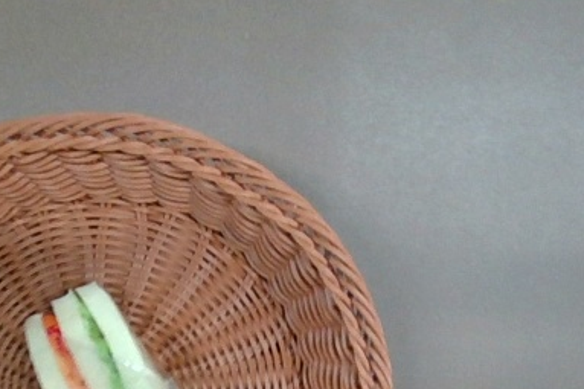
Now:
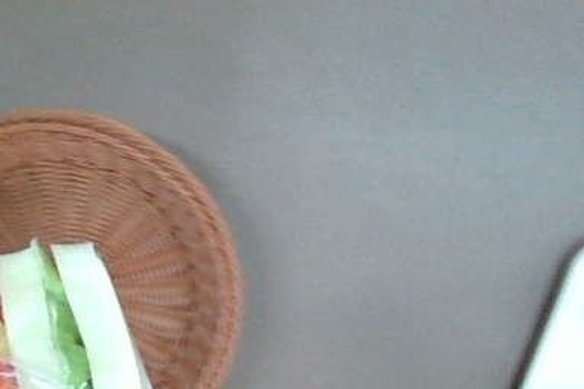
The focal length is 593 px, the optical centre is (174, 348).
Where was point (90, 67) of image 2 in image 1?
[104, 52]
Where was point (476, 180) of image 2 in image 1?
out of view
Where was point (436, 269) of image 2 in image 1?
out of view
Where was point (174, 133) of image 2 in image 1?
[244, 134]
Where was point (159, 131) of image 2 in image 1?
[220, 135]
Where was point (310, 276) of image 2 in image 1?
[478, 328]
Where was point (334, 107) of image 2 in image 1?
[497, 58]
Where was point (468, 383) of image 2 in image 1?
out of view
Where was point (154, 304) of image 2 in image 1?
out of view
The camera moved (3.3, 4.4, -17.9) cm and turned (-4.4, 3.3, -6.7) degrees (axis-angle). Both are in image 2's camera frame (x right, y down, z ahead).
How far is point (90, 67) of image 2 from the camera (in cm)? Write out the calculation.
Match in image 1: (104, 52)
Lens distortion: small
With the camera's turn undone = (104, 52) rotated by (4.4, -3.3, 6.7) degrees = (105, -18)
Parallax in y = -18 - 67 = -85 px
Pixels from centre = -18 - 348 = -366 px
Depth = (focal length × move down - pixels from centre × move ahead) / parallax = (593 × 4.4 - (-366) × (-17.9)) / (-85) = (2609.2 - 6551.4) / (-85) = -3942.2 / (-85) = 46.4 cm
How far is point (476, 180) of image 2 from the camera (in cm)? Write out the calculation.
Match in image 1: out of view, so can't triangulate
Depth ≈ 48.2 cm
